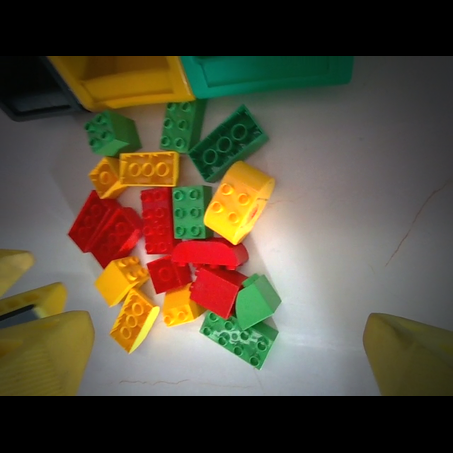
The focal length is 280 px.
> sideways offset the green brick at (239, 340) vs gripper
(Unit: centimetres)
right: 1.0 cm
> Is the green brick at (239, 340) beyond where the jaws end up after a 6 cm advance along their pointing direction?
yep
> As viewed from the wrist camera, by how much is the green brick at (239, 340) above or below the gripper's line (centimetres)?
down: 12.4 cm
